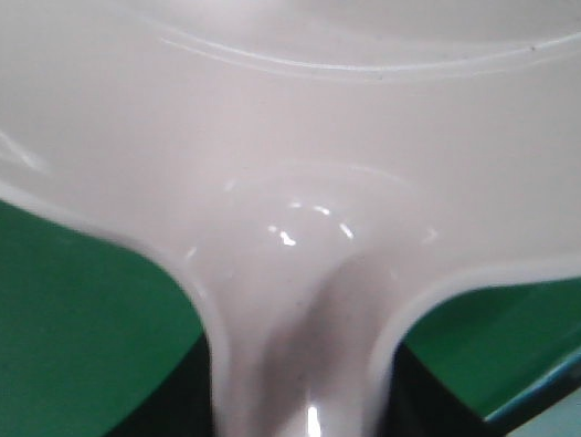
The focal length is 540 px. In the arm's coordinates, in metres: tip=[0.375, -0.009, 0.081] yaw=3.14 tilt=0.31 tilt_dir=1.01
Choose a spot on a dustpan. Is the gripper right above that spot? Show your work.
Dustpan: at (291, 425)
Going straight down, the gripper lands at: (299, 358)
Error right in the image ≈ 0.002 m
Error up in the image ≈ 0.007 m (measured in the arm's xy plane; from this camera angle, the point appears below the landing spot)
Image right, in the arm's axes = (cos(yaw), sin(yaw)) = (cos(3.14), sin(3.14)) = (-1.000, 0.002)
Image up, in the arm's axes = (-sin(yaw), cos(yaw)) = (-0.002, -1.000)
Move = error right * image right + error up * image up = 0.002 * (-1.000, 0.002) + 0.007 * (-0.002, -1.000) = (-0.002, -0.007) m
New position = tip + move = (0.375, -0.009) + (-0.002, -0.007) = (0.373, -0.016) m
Distance to move = sqrt((-0.002)^2 + (-0.007)^2) = 0.007 m
Lined up (within 0.02 m)? 0.007 < 0.02, so yes
